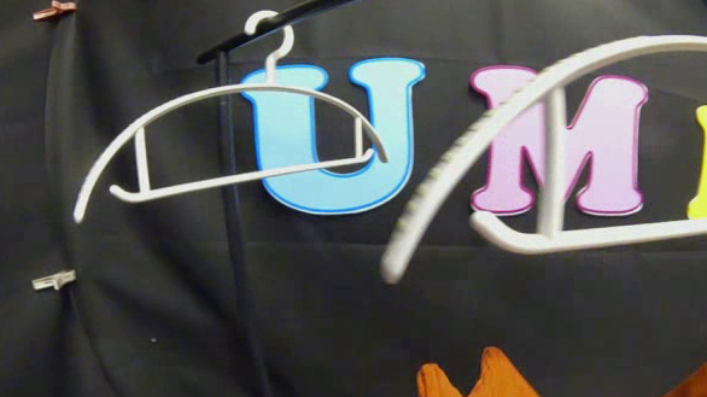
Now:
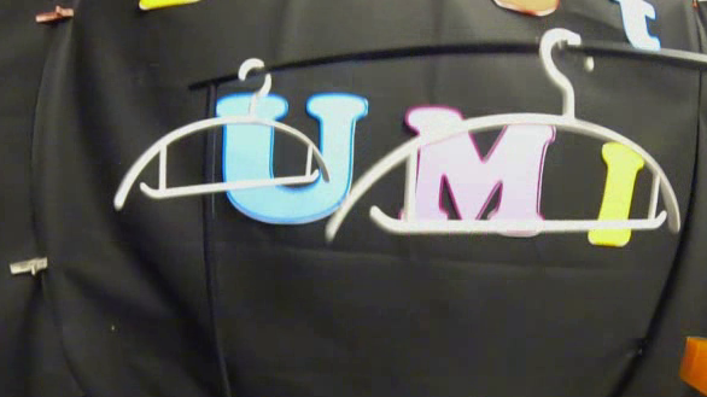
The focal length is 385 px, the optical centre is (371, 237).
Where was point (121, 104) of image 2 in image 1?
[136, 94]
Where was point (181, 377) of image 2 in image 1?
[229, 385]
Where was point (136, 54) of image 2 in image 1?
[147, 39]
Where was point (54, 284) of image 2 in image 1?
[85, 297]
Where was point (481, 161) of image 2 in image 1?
[567, 127]
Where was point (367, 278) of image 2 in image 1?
[435, 273]
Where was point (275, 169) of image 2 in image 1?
[319, 150]
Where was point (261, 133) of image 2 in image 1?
[297, 106]
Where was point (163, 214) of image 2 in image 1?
[192, 213]
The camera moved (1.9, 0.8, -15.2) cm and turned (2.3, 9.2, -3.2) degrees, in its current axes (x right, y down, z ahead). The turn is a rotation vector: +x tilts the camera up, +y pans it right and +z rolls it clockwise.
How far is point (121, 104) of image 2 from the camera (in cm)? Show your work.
Match in image 1: (136, 94)
Lens distortion: too large to triangulate
Estimated depth ≈ 74.7 cm
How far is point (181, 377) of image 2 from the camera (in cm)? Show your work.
Match in image 1: (229, 385)
Lens distortion: too large to triangulate
Estimated depth ≈ 93.6 cm
